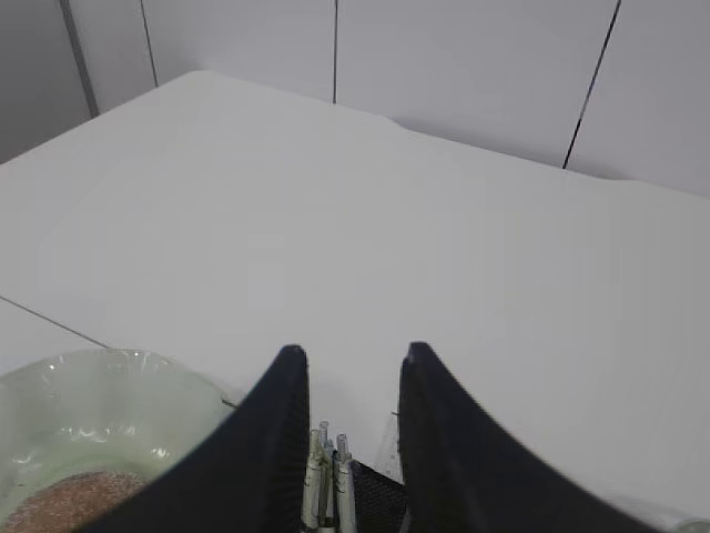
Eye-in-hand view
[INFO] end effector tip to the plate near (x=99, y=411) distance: 40 cm
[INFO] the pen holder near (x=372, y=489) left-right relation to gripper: right
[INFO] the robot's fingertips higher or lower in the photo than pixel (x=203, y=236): lower
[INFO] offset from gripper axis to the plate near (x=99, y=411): left: 20 cm, then down: 23 cm
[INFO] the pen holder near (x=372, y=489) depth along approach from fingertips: 13 cm
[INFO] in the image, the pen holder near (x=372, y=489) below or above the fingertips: below
